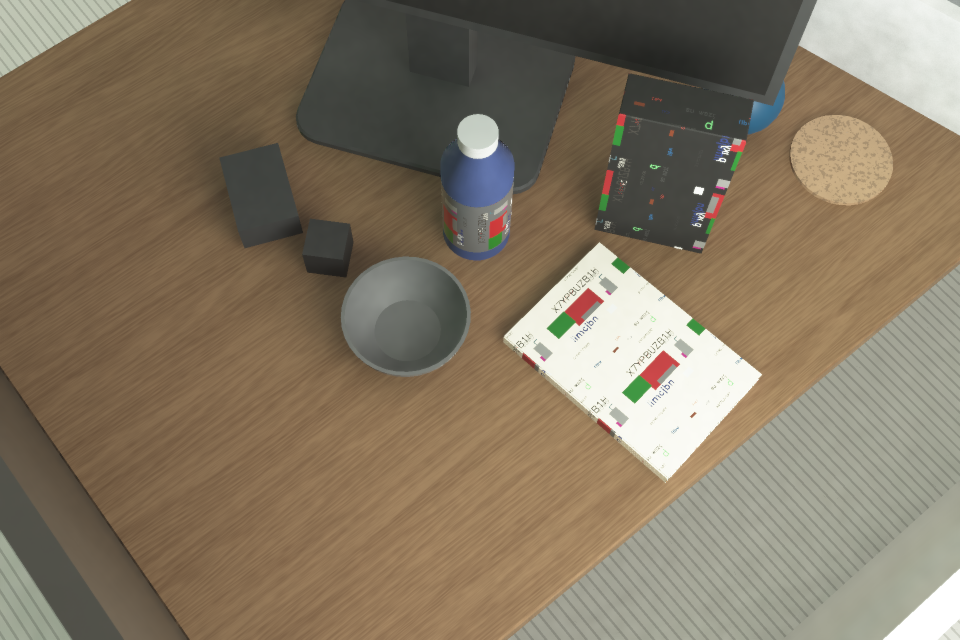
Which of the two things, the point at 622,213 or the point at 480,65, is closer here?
the point at 622,213

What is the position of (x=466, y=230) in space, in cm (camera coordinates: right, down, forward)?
(-1.1, -7.1, 95.0)

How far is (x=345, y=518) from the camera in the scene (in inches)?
35.75

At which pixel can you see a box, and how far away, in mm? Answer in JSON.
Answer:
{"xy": [671, 162], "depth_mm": 886}

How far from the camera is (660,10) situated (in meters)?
0.874

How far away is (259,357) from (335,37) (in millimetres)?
310

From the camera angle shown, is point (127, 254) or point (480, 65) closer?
point (127, 254)

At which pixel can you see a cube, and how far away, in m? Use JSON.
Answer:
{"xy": [328, 248], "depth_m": 0.962}

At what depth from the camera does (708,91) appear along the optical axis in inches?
33.69

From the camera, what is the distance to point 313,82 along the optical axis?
1.054 meters

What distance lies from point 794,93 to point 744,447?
673mm

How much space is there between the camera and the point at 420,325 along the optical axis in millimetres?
968

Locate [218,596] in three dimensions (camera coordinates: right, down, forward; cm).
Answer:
(-19.4, 20.5, 88.4)

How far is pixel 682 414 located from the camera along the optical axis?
3.057 feet

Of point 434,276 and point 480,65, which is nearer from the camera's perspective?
point 434,276

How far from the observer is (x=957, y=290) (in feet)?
5.633

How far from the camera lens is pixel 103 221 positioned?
1.007 metres

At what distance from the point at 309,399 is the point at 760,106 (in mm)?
443

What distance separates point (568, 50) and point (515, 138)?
0.357 feet
